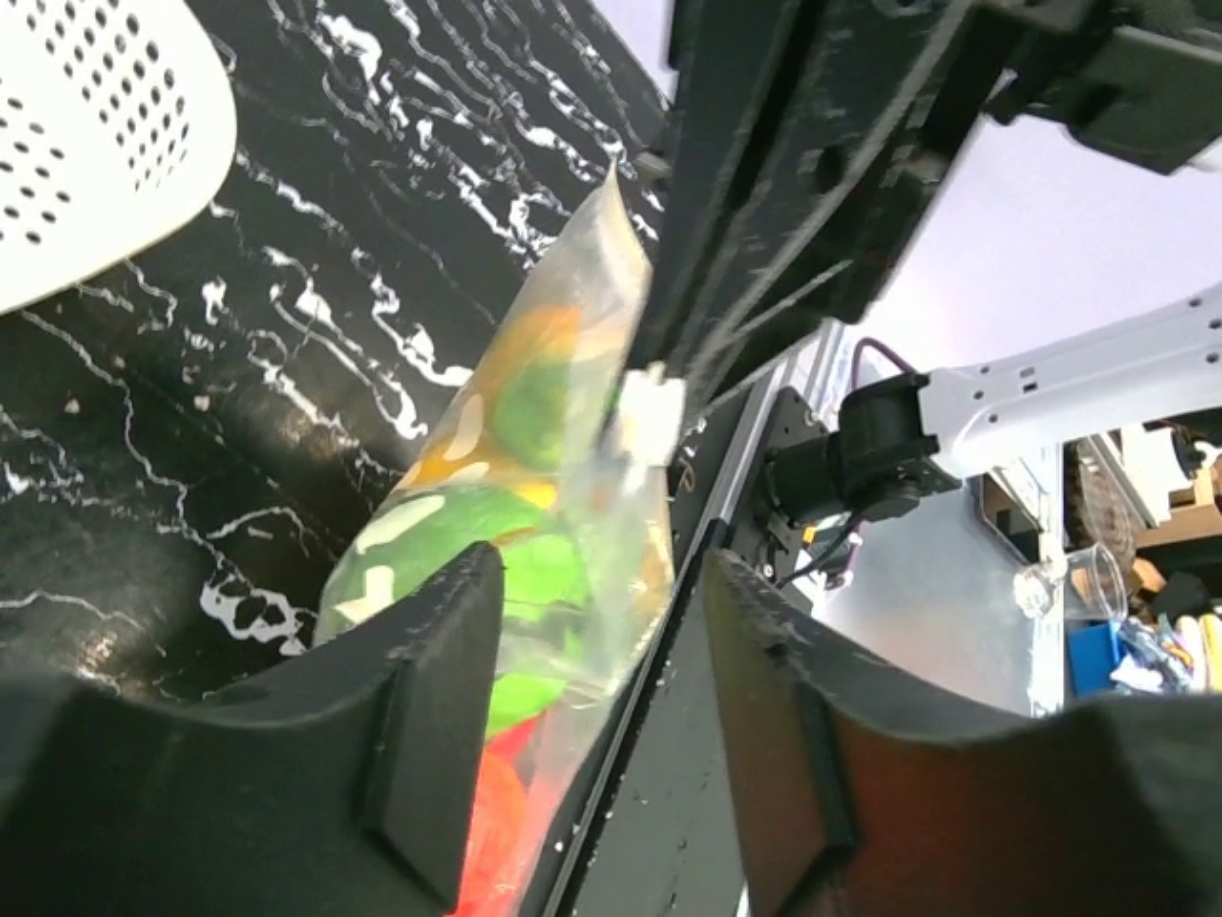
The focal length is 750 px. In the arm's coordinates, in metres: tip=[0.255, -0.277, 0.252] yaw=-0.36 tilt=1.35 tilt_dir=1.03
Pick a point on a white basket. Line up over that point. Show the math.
White basket: pixel (117, 100)
Spot straight below the gripper: (246, 682)
Offset right in the image ≈ -0.112 m
Offset up in the image ≈ 0.226 m
Image right, in the arm's axes = (cos(yaw), sin(yaw)) = (cos(-0.36), sin(-0.36)) = (0.936, -0.352)
Image up, in the arm's axes = (-sin(yaw), cos(yaw)) = (0.352, 0.936)
Move = offset right · image right + offset up · image up = -0.112 · (0.936, -0.352) + 0.226 · (0.352, 0.936) = (-0.025, 0.251) m
Target = tip + move = (0.255, -0.277) + (-0.025, 0.251) = (0.230, -0.026) m
Length of the move = √((-0.025)² + 0.251²) = 0.252 m
Lined up already (within 0.02 m)? 0.252 ≥ 0.02, so no
